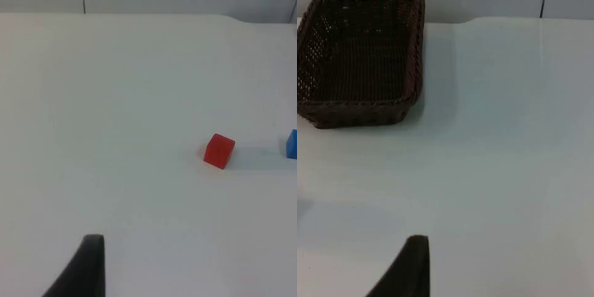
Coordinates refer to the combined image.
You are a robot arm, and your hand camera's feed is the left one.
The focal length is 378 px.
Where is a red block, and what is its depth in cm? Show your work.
Pixel: (219, 152)
Edges: (212, 165), (225, 136)
Apparent size = √((225 − 212)² + (165 − 136)²) = 32 px
Physical size ≈ 4.1 cm
Depth = focal length × physical size / apparent size = 378 × 4.1 / 32 = 48.4 cm
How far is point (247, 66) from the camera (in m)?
0.641
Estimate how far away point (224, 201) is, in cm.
46.6
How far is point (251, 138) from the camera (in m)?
0.534
